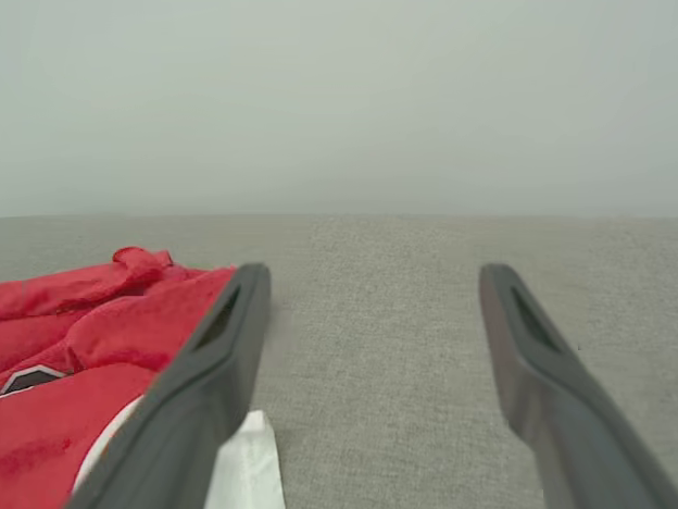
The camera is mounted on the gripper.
From the camera's viewpoint, the closer of pixel (525,476) and pixel (407,186) is pixel (525,476).
From the camera's viewpoint, the closer of pixel (403,62) and pixel (261,297) is pixel (261,297).
From the camera's viewpoint, the closer of pixel (319,224) and pixel (286,120) is pixel (319,224).
Looking through the camera, pixel (454,78) is about 22 in away.
The real-world distance between pixel (286,120) and pixel (261,297) is approximately 22 in.
Going straight from pixel (525,476) to pixel (407,186) covers 17 in.
Pixel (319,224) and pixel (454,78) sit about 8 in from each other.
